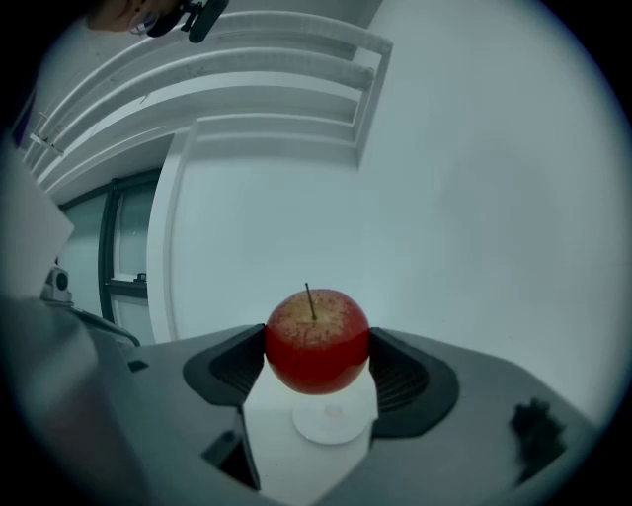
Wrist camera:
The direct distance between the surface at (279, 152) and the surface at (293, 143) works out to 93 millimeters.
The surface at (284, 294) sits 617 millimeters from the camera.
From the surface at (442, 329) to the surface at (203, 210) it is 949 millimeters.
Comparing the surface at (293, 143) and the surface at (203, 210), the more distant object is the surface at (293, 143).
